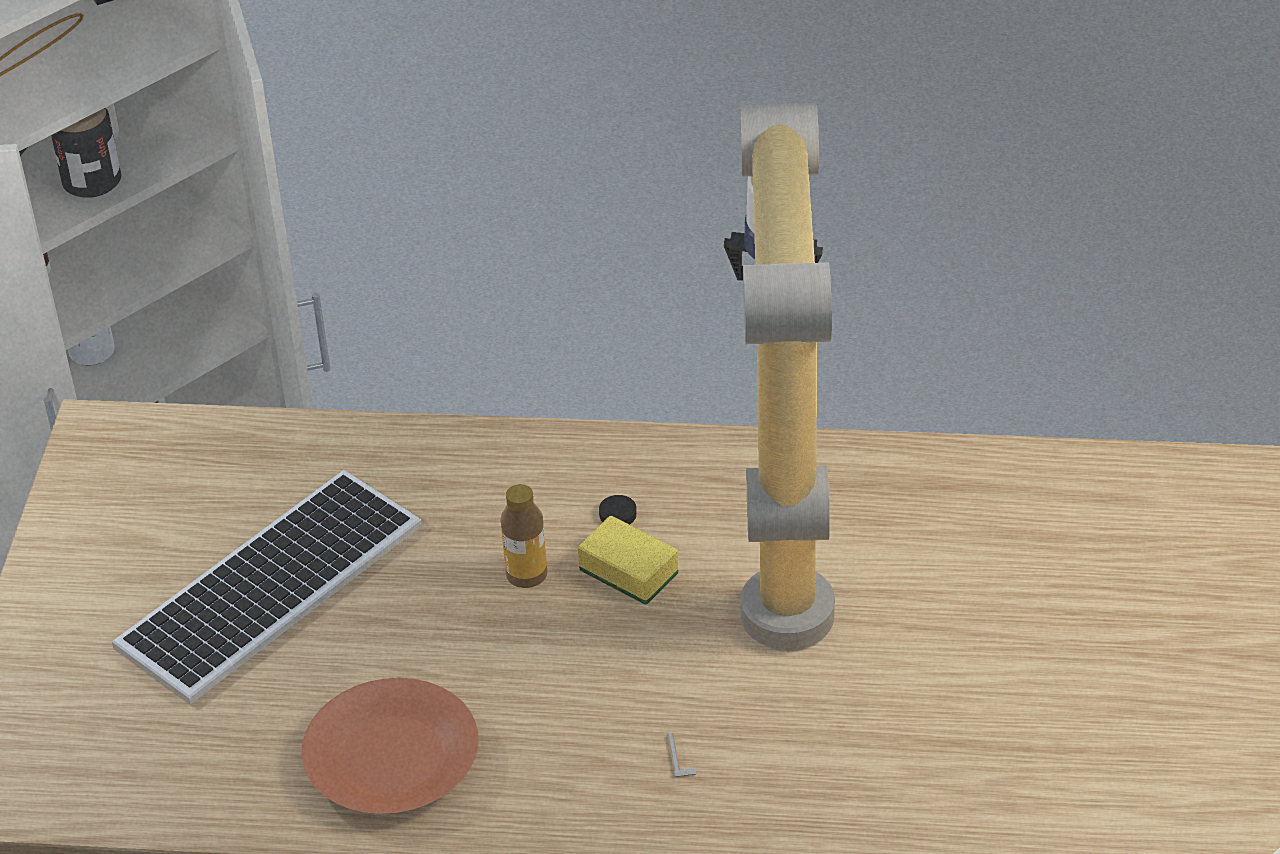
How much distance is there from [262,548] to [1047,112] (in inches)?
92.38

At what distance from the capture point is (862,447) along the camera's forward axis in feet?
11.02

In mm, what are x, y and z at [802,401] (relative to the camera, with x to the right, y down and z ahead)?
(167, -26, 2910)

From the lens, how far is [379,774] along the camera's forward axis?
301.3 centimetres

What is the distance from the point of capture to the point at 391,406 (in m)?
4.64

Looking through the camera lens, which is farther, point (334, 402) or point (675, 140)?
point (675, 140)

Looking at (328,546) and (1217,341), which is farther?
(1217,341)

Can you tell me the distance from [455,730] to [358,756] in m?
0.11

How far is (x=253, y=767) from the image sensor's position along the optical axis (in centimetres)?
303.1

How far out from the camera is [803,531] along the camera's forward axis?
9.884 ft

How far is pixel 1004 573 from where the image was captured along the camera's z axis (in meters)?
3.20

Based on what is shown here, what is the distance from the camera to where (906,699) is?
120.78 inches

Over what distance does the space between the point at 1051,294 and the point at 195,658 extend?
6.867 feet

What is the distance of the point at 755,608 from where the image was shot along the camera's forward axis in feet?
10.26

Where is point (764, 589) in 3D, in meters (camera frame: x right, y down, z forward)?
(0.136, 0.178, 3.109)

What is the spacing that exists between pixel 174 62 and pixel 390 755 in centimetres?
141.2

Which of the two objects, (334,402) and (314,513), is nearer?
(314,513)

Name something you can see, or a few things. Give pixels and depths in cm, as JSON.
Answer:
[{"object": "plate", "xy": [390, 745], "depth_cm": 304.1}, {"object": "cap", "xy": [618, 508], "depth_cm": 328.2}]
